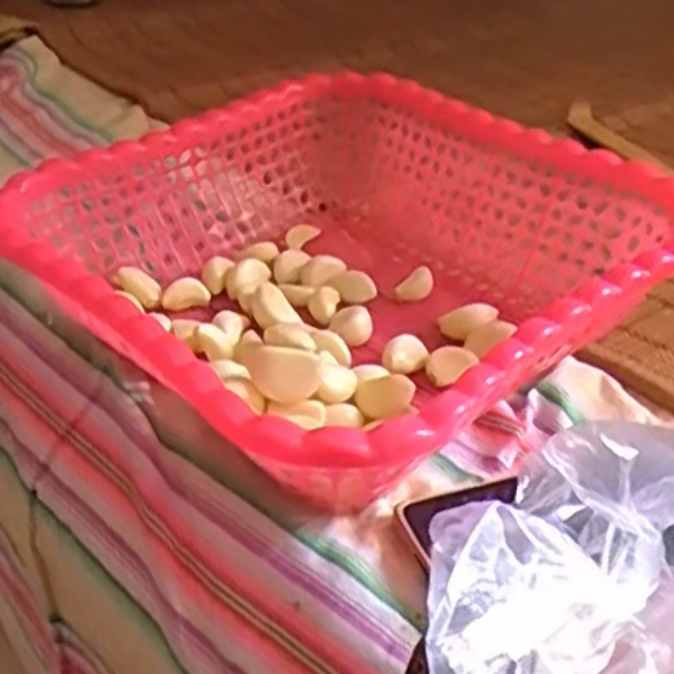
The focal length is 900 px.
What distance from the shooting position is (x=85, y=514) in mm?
455

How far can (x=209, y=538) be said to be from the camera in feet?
1.363

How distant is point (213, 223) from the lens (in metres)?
0.566

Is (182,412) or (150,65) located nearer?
(182,412)

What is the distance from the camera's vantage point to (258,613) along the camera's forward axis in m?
0.393

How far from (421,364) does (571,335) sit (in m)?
0.111

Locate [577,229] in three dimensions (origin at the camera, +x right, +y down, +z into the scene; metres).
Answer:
(0.142, -0.063, 0.537)

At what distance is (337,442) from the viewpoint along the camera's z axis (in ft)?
1.091

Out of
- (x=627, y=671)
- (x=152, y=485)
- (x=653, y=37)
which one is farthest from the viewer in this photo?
(x=653, y=37)

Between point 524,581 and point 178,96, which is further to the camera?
point 178,96

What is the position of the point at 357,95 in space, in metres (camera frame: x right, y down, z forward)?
(0.014, -0.166, 0.618)

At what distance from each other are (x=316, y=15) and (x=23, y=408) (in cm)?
58.8

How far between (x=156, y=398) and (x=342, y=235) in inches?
7.99

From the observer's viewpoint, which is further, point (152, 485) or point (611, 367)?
point (611, 367)

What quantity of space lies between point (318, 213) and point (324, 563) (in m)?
0.302

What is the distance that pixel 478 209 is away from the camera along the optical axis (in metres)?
0.578

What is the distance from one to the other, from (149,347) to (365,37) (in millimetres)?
606

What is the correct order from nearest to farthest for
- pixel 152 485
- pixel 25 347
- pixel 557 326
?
pixel 557 326 → pixel 152 485 → pixel 25 347

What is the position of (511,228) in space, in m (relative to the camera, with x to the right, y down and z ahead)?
(0.108, -0.068, 0.564)

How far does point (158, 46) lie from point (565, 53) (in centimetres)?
42.5

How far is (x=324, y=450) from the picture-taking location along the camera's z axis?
0.334 metres

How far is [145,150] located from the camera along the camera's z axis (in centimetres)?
53.1

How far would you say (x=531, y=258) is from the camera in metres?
0.552
